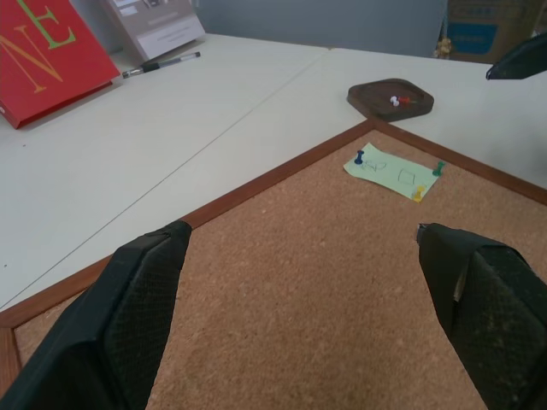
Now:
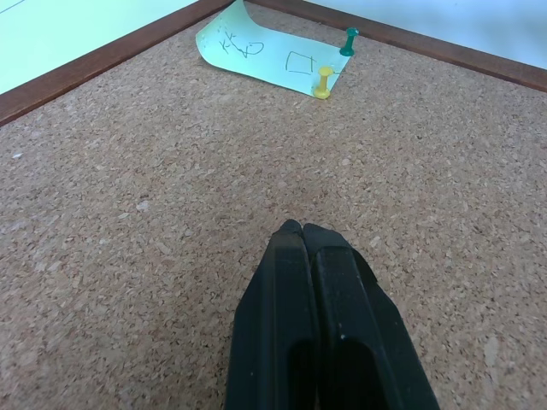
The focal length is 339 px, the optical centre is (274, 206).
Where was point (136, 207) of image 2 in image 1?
[319, 243]
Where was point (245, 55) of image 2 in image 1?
[374, 170]
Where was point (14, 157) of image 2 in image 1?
[262, 212]
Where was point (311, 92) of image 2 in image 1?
[411, 197]
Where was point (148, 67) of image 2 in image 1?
[320, 171]
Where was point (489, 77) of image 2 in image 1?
[530, 200]
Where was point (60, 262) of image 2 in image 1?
[289, 261]
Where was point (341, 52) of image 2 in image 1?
[433, 173]
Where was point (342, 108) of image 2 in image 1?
[427, 208]
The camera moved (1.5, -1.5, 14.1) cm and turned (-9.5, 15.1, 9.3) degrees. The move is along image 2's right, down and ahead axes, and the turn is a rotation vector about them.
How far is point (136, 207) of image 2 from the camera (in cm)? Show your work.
In image 1: (319, 243)
Lens distortion: small
Corrected for the turn = (319, 243) rotated by (9.5, -15.1, -9.3) degrees = (230, 186)
Disparity in x = 230 - 136 = 94 px
Pixels from centre = 230 - 274 = -44 px
Depth = (focal length * move right - pixels from centre * move ahead) / disparity = (339 * 1.5 - (-44) * 14.1) / 94 = (508.5 - (-620.4)) / 94 = 1128.9 / 94 = 12.0 cm
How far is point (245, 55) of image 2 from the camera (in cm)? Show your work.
In image 1: (374, 170)
Lens distortion: small
Corrected for the turn = (374, 170) rotated by (9.5, -15.1, -9.3) degrees = (272, 105)
Disparity in y = 105 - 55 = 50 px
Pixels from centre = 105 - 206 = -101 px
Depth = (focal length * move down - pixels from centre * move ahead) / disparity = (339 * (-1.5) - (-101) * 14.1) / 50 = (-508.5 - (-1424.1)) / 50 = 915.6 / 50 = 18.3 cm
